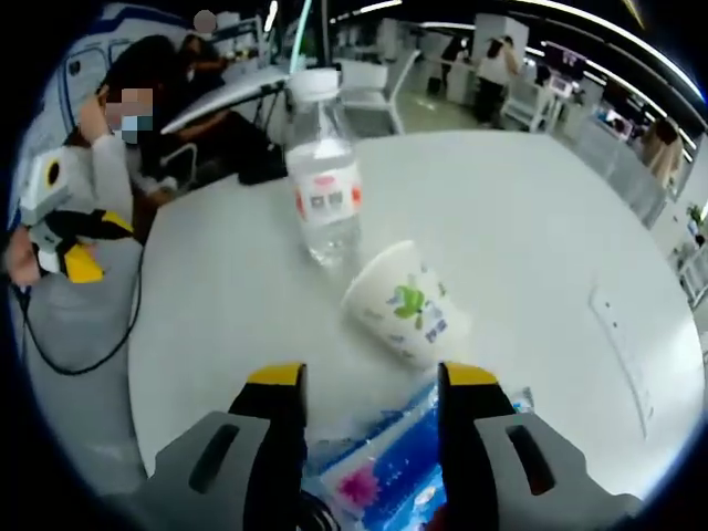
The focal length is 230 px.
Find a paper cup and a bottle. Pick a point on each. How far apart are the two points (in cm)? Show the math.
Paper cup: at (399, 298), depth ≈ 14.9 cm
Bottle: at (321, 160), depth ≈ 14.4 cm
Offset across the image ≈ 10.4 cm
Depth offset = 14.9 − 14.4 = 0.5 cm
Straight-line distance = √(offset across the image² + depth offset²) = √(10.4² + 0.5²) = 10.4 cm
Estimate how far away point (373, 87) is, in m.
1.361
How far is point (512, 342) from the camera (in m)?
0.180
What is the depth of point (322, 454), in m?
0.121
